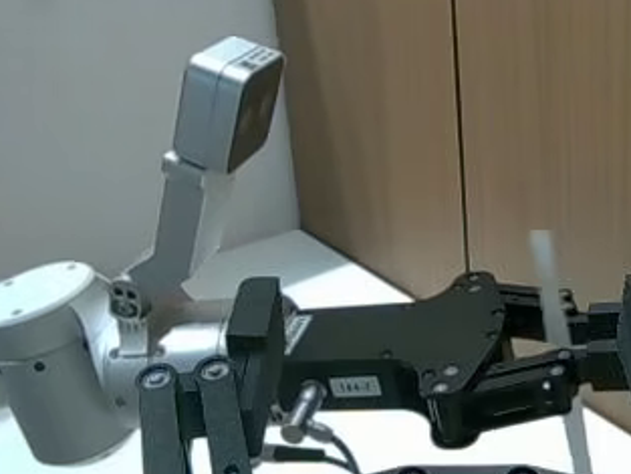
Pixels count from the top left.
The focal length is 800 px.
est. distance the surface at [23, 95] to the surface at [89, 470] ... 41.0 centimetres
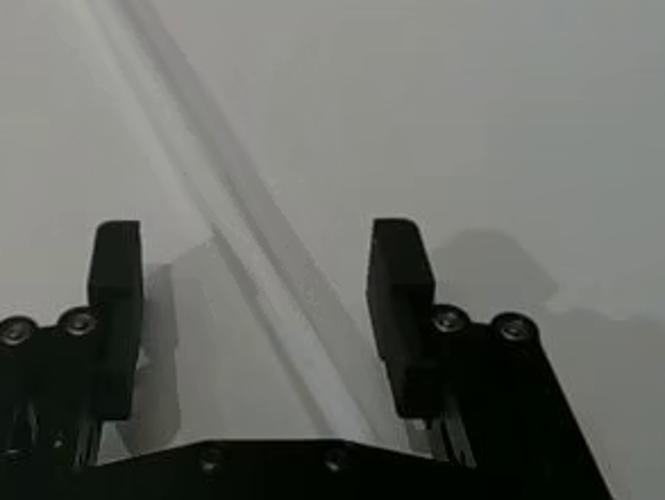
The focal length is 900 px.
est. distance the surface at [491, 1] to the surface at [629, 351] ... 9.5 centimetres
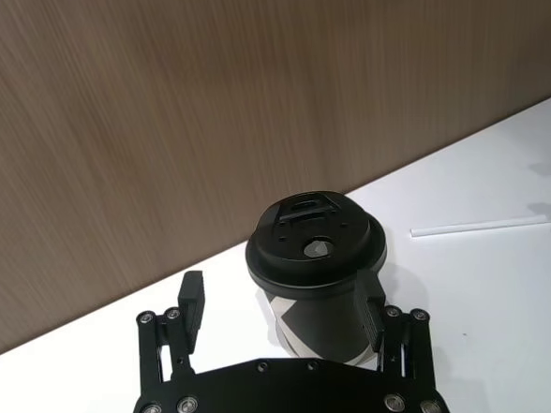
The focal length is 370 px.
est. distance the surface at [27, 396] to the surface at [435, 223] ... 38.1 centimetres
